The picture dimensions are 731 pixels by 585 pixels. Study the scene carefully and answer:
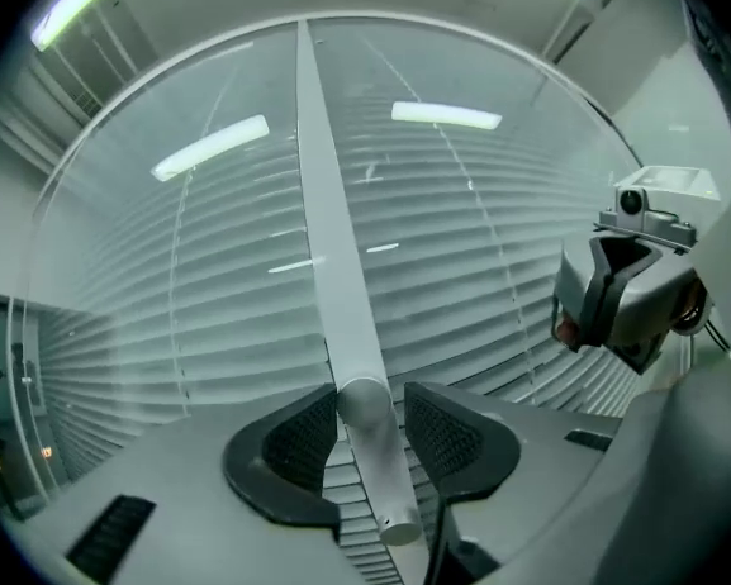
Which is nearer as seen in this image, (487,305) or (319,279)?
(319,279)

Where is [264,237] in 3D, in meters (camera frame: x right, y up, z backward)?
(-0.100, 0.055, -0.173)

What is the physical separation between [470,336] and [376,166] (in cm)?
21.5

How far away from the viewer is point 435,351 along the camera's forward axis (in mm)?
168

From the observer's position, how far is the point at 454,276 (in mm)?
183

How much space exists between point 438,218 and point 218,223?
0.244m

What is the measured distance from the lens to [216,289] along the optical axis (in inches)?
6.33

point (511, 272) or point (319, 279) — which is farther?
point (511, 272)

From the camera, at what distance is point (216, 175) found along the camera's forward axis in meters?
0.187

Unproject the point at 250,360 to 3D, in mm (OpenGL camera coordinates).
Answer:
(-102, -60, -150)

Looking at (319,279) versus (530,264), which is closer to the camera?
(319,279)

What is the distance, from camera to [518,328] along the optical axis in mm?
177

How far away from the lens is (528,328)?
0.581ft

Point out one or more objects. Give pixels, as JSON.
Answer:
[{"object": "wand", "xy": [364, 412]}]

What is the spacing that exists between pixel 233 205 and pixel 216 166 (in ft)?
0.293

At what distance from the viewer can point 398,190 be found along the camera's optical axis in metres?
0.197

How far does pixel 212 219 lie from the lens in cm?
17.6

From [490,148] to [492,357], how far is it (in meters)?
0.316
